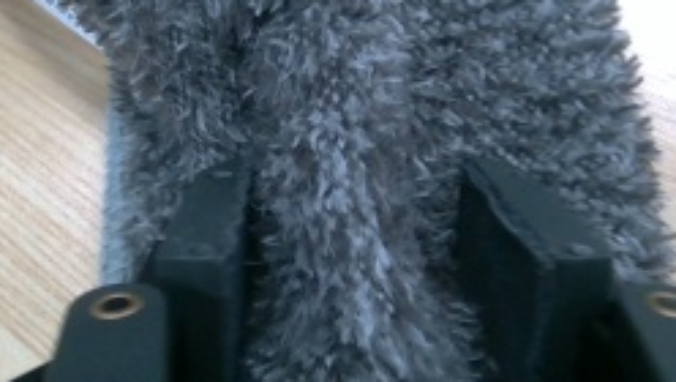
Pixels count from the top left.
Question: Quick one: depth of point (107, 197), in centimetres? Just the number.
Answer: 11.1

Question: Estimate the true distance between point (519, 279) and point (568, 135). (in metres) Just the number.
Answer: 0.037

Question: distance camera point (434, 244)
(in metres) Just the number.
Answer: 0.094

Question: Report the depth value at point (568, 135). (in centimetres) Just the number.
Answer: 10.0

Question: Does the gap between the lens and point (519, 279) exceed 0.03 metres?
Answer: yes

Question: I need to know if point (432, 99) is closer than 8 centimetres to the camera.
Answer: no

